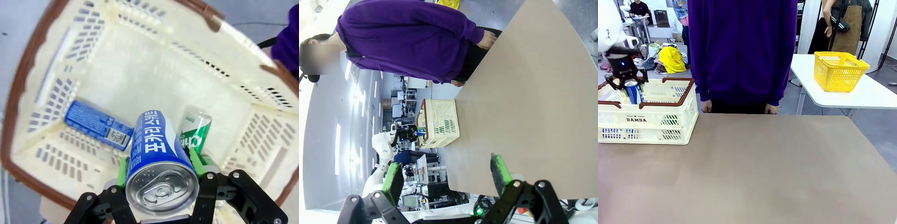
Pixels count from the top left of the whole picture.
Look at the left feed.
How far from the camera would you say the green can near x=195, y=131 is (millimeters)? Return JSON. -> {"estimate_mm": 303}
How far is the held blue can near x=158, y=154 from me, looking through this camera (millimeters)? Return JSON. -> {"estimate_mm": 113}
Please report the distance between the lens and the spot at pixel x=134, y=64. I need it in millimeters. Return JSON. -> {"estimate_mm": 321}
In terms of distance from the camera, does the spot at pixel x=171, y=6 exceed the spot at pixel x=222, y=86? Return JSON. -> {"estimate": false}
